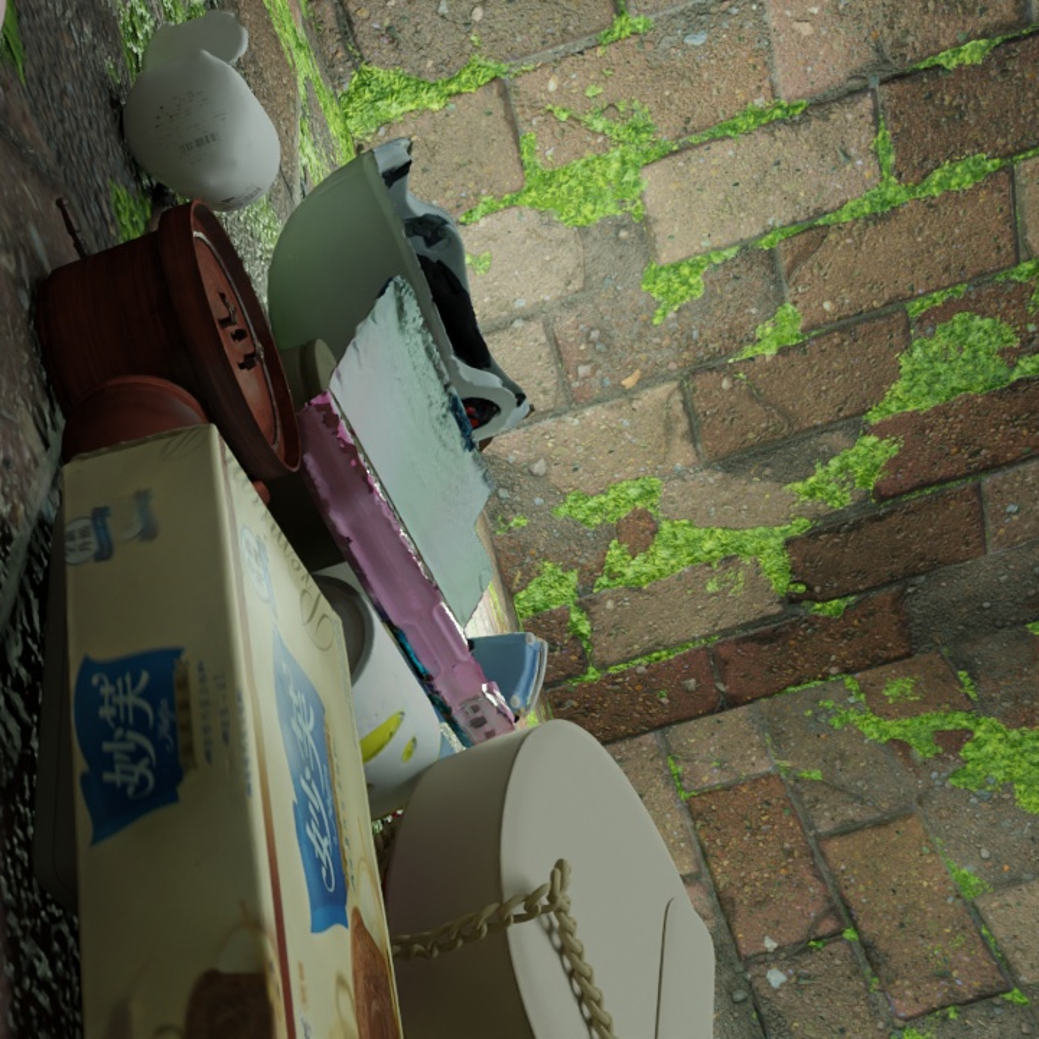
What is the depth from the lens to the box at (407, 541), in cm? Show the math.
Edges: (362, 318), (502, 734)
True span parallel to the image plane ≈ 23.0 cm
Span in the image = sqrt((502 - 362)^2 + (734 - 318)^2) = 439 px
Focal length ≈ 1320 px
Distance from the camera = focal length * true span / span in the image = 1320 * 23.0 / 439 = 69.2 cm
